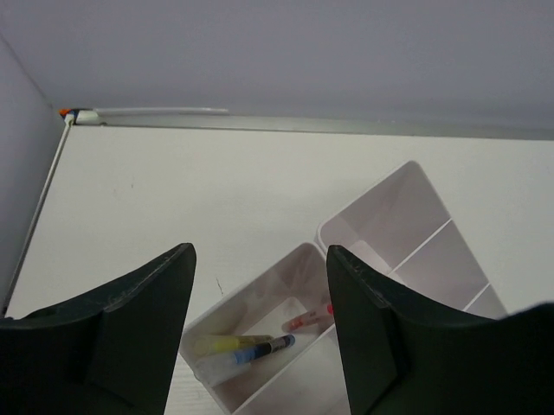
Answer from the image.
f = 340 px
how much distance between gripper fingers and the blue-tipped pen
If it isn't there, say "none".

From the end effector fingertips to the blue-tipped pen it is 5.8 inches.

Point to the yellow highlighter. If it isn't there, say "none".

(227, 343)

